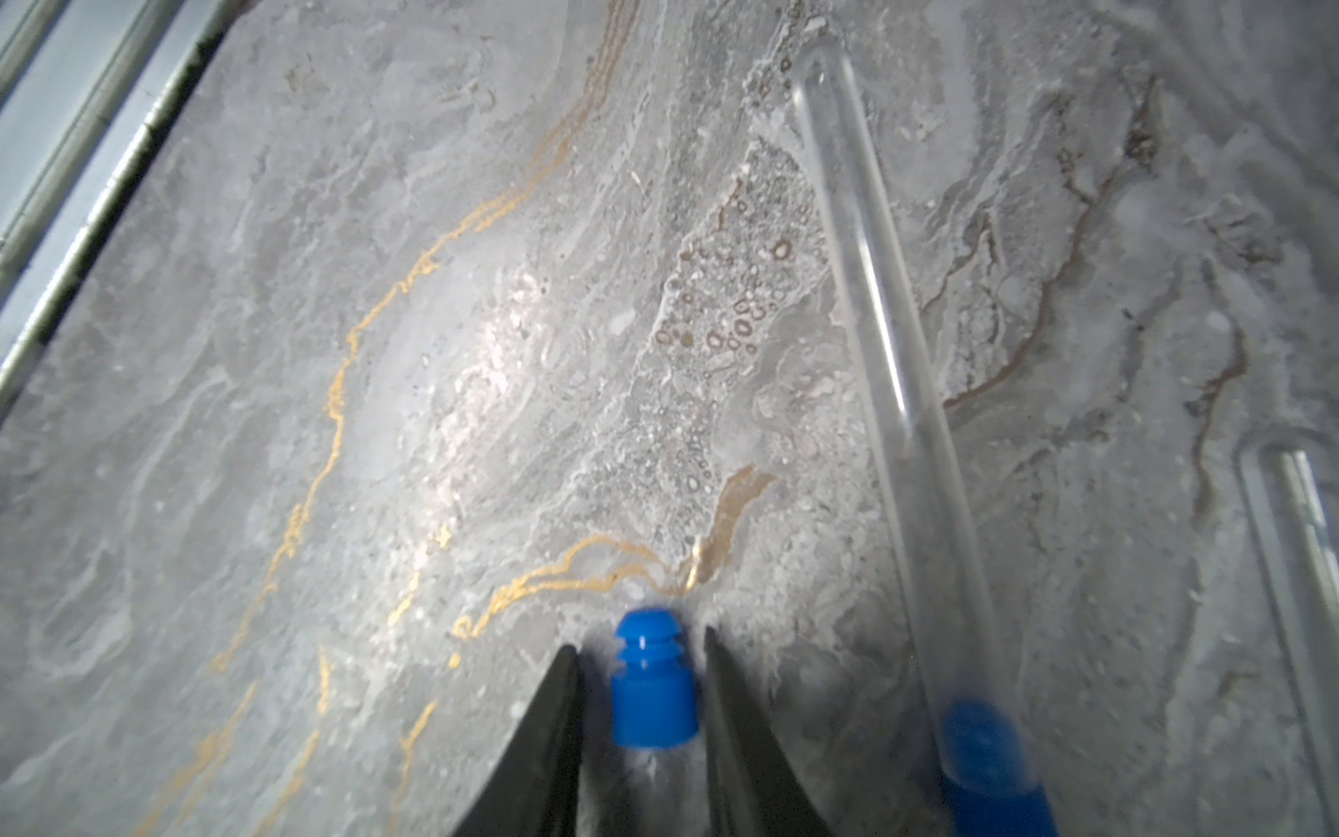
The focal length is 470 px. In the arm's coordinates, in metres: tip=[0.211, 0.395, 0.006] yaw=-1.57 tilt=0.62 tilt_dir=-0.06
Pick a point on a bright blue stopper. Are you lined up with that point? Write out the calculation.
Bright blue stopper: pixel (653, 696)
Going straight down, the gripper lands at: (652, 677)
Gap right in the image ≈ -0.001 m
Gap up in the image ≈ -0.001 m
Image right, in the arm's axes = (cos(yaw), sin(yaw)) = (cos(-1.57), sin(-1.57)) = (0.001, -1.000)
Image up, in the arm's axes = (-sin(yaw), cos(yaw)) = (1.000, 0.001)
Move = gap right * image right + gap up * image up = -0.001 * (0.001, -1.000) + (-0.001) * (1.000, 0.001) = (-0.001, 0.001) m
Target = tip + move = (0.211, 0.395) + (-0.001, 0.001) = (0.210, 0.396) m
Length of the move = sqrt((-0.001)^2 + 0.001^2) = 0.001 m
Lined up (within 0.02 m)? 0.001 < 0.02, so yes
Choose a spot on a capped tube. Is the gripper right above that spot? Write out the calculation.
Capped tube: pixel (891, 363)
Going straight down, the gripper lands at: (652, 677)
Gap right in the image ≈ 0.053 m
Gap up in the image ≈ 0.061 m
Image right, in the arm's axes = (cos(yaw), sin(yaw)) = (cos(-1.57), sin(-1.57)) = (0.001, -1.000)
Image up, in the arm's axes = (-sin(yaw), cos(yaw)) = (1.000, 0.001)
Move = gap right * image right + gap up * image up = 0.053 * (0.001, -1.000) + 0.061 * (1.000, 0.001) = (0.061, -0.053) m
Target = tip + move = (0.211, 0.395) + (0.061, -0.053) = (0.272, 0.342) m
Length of the move = sqrt(0.061^2 + (-0.053)^2) = 0.081 m
Lined up (within 0.02 m)? 0.081 >= 0.02, so no
